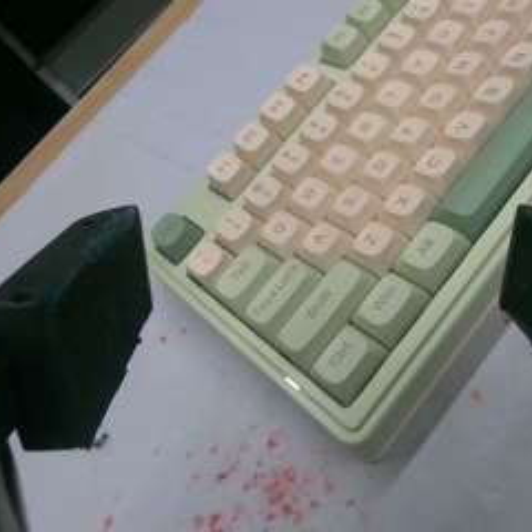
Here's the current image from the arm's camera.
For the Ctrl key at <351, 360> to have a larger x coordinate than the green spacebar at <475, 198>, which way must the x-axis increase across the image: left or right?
Left.

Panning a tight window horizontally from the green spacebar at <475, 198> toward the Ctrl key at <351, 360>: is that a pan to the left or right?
Left.

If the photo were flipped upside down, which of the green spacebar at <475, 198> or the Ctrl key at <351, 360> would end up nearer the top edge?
The Ctrl key.

